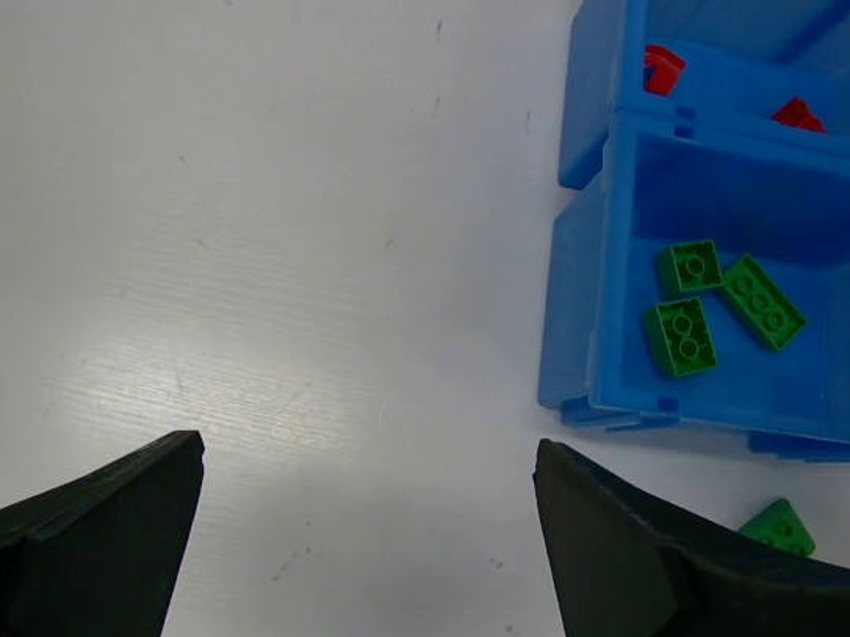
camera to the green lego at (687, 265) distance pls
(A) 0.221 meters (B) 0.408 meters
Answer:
B
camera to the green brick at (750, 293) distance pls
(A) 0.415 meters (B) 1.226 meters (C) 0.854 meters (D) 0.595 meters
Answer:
A
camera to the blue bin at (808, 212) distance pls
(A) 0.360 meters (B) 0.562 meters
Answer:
A
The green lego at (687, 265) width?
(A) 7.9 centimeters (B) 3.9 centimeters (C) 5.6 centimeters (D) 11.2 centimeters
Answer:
B
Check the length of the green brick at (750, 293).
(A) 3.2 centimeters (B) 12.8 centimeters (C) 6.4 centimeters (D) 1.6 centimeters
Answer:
C
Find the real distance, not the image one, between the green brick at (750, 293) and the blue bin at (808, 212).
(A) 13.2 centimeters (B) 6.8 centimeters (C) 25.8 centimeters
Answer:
B
